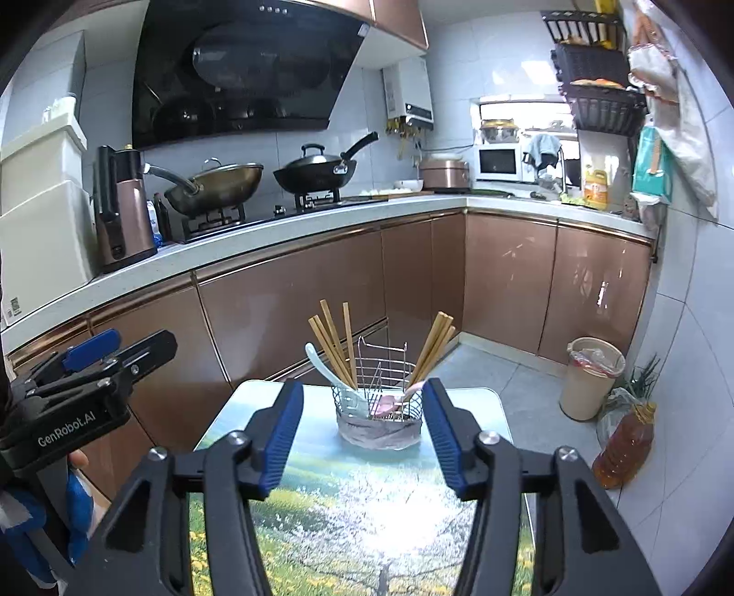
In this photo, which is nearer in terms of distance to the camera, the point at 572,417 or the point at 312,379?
the point at 312,379

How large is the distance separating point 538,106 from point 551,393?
168.1 centimetres

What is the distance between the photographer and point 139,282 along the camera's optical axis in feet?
1.376

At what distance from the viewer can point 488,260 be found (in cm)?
122.7

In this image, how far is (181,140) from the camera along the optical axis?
0.777 meters

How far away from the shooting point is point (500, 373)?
4.092ft

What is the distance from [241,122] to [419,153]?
126.2 cm

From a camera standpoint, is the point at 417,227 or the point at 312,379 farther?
the point at 417,227

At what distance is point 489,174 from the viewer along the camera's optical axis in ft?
4.940

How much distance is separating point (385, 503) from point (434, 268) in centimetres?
95.1

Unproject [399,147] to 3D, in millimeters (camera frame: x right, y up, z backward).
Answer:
(234, 1038, -1588)

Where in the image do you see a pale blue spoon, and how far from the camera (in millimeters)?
(319, 365), 398 millimeters

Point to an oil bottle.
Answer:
(626, 449)

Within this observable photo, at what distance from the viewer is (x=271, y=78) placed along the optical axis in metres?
0.748

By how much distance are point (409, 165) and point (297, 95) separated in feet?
3.205

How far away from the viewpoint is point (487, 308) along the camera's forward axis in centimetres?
132.2

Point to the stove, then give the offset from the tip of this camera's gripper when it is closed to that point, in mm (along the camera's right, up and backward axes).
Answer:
(217, 222), offset (-442, 298, -615)

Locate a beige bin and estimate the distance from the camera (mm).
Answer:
(592, 385), 778 mm

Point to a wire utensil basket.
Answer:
(380, 406)

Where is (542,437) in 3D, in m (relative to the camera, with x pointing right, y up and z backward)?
(0.700, -0.501, -0.855)

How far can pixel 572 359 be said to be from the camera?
86.3cm

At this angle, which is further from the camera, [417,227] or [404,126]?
[404,126]
